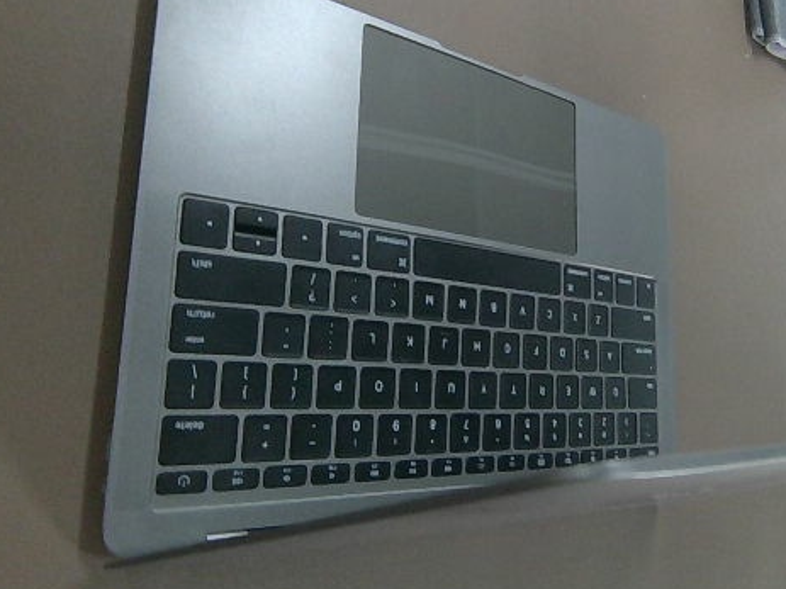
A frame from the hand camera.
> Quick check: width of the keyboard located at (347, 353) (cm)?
10.5 centimetres
